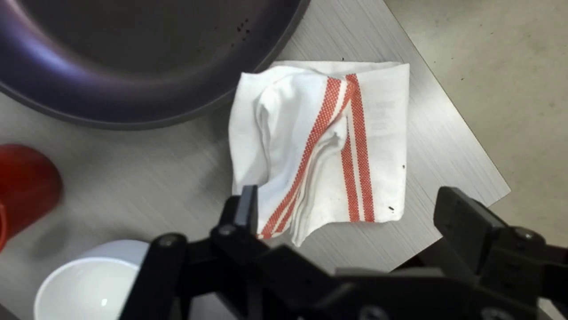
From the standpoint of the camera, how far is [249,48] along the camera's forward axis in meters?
0.279

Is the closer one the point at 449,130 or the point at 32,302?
the point at 449,130

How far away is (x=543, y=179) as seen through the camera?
4.486 feet

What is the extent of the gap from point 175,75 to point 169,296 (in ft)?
0.826

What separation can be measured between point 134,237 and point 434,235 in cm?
31.9

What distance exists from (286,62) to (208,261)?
0.216 m

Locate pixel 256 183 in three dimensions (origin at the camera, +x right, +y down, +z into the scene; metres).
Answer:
(-0.023, 0.019, 0.272)

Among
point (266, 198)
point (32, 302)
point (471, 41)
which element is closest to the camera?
point (266, 198)

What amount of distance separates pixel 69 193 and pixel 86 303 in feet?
0.371

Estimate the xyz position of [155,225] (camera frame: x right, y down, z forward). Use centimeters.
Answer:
(-13.6, 6.7, 34.3)

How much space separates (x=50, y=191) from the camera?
12.42 inches

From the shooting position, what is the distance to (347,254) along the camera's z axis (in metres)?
0.352

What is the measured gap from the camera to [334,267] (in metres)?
0.357

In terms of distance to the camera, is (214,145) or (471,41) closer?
(214,145)

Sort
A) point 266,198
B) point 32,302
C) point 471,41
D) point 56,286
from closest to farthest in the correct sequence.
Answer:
point 266,198 → point 56,286 → point 32,302 → point 471,41

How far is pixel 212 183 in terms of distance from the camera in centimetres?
32.9

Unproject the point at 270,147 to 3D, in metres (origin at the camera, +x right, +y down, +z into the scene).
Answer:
(-0.011, -0.011, 0.247)

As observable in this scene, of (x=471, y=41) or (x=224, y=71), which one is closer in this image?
(x=224, y=71)

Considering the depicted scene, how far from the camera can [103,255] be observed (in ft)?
0.909

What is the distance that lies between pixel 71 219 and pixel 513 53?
147.2cm

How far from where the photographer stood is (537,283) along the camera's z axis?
0.287 ft

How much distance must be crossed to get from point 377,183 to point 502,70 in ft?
4.058

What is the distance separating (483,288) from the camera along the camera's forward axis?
82 mm
